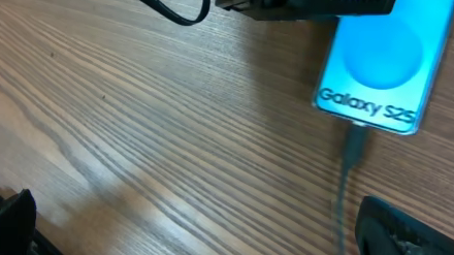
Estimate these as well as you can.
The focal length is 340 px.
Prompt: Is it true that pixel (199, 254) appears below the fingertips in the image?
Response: Yes.

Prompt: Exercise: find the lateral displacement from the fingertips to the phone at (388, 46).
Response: 13.8 cm right.

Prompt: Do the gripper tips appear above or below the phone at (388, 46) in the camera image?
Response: Below.

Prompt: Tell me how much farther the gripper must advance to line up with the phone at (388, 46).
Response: Roughly 16.1 cm.

